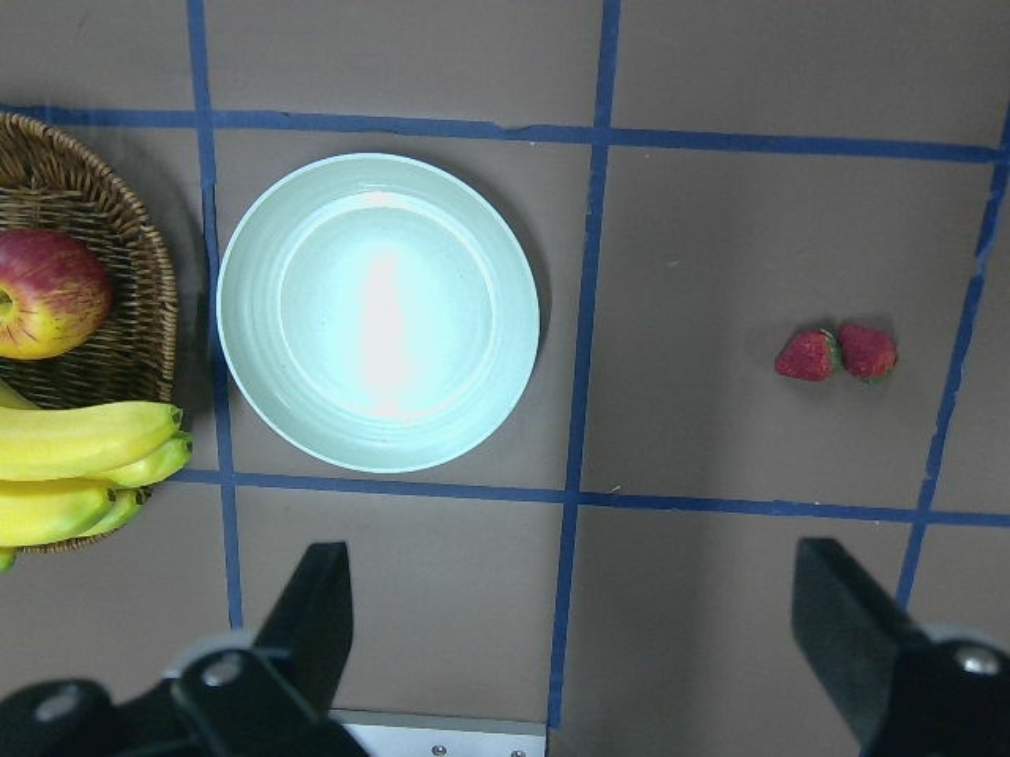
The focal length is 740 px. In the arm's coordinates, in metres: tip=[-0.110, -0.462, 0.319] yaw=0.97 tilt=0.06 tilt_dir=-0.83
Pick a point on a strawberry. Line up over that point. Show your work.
Strawberry: at (808, 358)
Where the gripper would land: (554, 302)
Offset right in the image: about 0.154 m
Offset up in the image: about -0.032 m
Image right, in the arm's axes = (cos(yaw), sin(yaw)) = (cos(0.97), sin(0.97)) = (0.565, 0.825)
Image up, in the arm's axes = (-sin(yaw), cos(yaw)) = (-0.825, 0.565)
Move = offset right * image right + offset up * image up = 0.154 * (0.565, 0.825) + (-0.032) * (-0.825, 0.565) = (0.113, 0.109) m
Goal = tip + move = (-0.110, -0.462) + (0.113, 0.109) = (0.003, -0.353) m
Length of the move = sqrt(0.113^2 + 0.109^2) = 0.157 m
Lined up already (within 0.02 m)? 0.157 >= 0.02, so no
